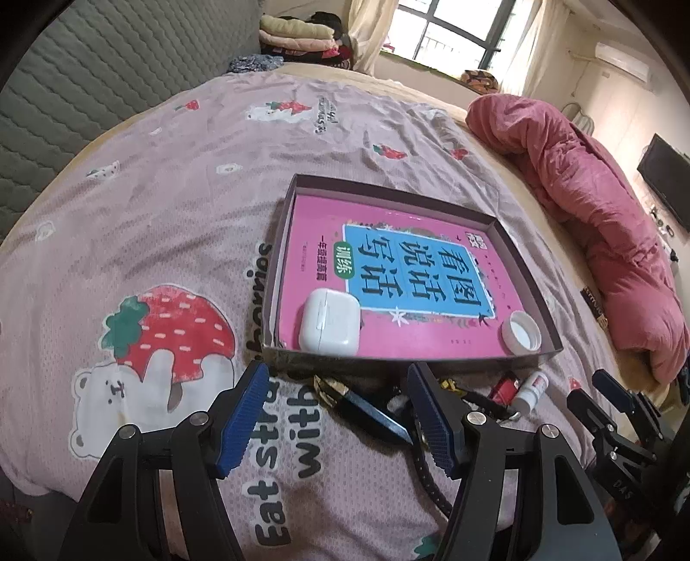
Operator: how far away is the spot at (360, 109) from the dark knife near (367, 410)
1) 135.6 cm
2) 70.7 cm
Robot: 2
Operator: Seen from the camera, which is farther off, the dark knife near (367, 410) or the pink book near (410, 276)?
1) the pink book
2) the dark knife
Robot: 1
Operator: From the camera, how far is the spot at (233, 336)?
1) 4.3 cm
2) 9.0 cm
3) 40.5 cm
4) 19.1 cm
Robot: 4
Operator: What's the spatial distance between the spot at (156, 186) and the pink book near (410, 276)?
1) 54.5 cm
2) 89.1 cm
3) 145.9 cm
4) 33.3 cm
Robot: 4
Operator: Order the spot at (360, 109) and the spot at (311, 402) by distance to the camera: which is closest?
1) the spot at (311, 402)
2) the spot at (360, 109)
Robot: 1
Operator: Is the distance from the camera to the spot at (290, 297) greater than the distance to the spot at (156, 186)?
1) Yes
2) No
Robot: 2
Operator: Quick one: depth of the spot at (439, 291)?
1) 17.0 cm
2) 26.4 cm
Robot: 2
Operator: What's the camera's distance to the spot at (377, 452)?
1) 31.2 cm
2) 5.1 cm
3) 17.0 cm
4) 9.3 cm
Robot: 3
